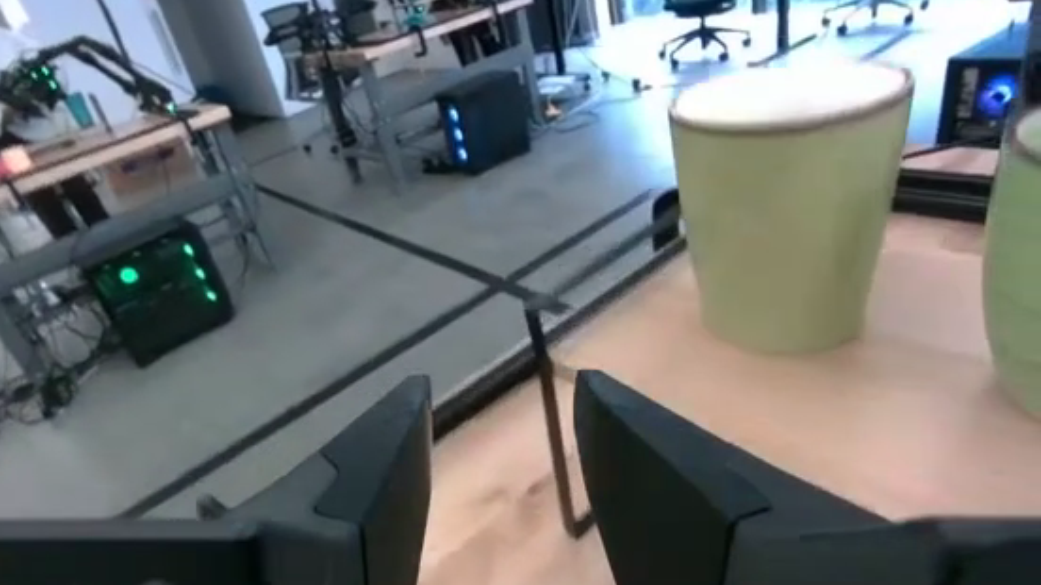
- Does hugging the left side of the frame give more or less clearance from the light green mug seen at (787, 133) than hugging the right side?
= more
- Suppose a person claims the computer tower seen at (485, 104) is farther from the lens than the light green mug. Is that person wrong or right?
= right
- If a torch held at the camera lights two identical objects, which ends up lit more strongly, the computer tower or the light green mug?
= the light green mug
- If the camera swivels sideways, in which direction, right or left, is the light green mug lost before it is ever centred?
= left
- If held right in front of the wrist camera, which would block more of the view, the computer tower or the light green mug?
= the computer tower
- If only a small saucer is free to put one down on, which would fit on it less easily, the light green mug or the computer tower?
= the computer tower
